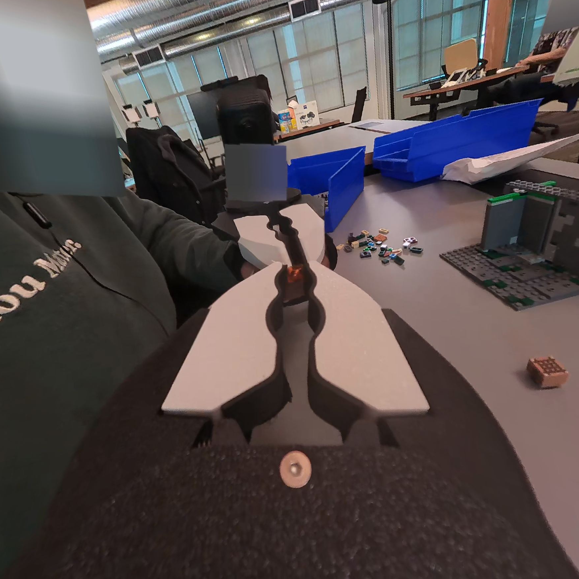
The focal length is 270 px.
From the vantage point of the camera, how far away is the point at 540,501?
14.8cm

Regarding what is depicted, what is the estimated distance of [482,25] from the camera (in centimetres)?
474.8

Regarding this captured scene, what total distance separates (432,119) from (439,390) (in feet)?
14.47

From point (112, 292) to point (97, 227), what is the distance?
81 mm

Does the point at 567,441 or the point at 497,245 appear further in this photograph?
the point at 497,245

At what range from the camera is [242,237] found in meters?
0.18

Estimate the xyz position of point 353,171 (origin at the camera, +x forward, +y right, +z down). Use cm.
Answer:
(57.6, 14.2, -26.0)

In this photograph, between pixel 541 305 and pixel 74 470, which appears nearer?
pixel 74 470

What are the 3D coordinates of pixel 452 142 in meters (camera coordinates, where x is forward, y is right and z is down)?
(0.555, 0.350, -0.317)

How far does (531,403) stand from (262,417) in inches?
8.49

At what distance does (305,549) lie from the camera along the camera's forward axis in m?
0.04

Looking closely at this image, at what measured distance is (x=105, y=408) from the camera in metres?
0.07

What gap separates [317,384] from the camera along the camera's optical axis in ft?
0.23

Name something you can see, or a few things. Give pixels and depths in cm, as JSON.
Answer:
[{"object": "blue bin", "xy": [342, 184], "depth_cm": 52.3}, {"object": "partly built grey structure", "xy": [542, 239], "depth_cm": 29.1}]

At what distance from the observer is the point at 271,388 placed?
7.1 cm

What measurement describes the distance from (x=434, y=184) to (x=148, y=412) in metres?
0.70

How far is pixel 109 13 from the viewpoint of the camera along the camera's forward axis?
3830 mm

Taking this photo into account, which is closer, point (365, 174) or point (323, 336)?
point (323, 336)
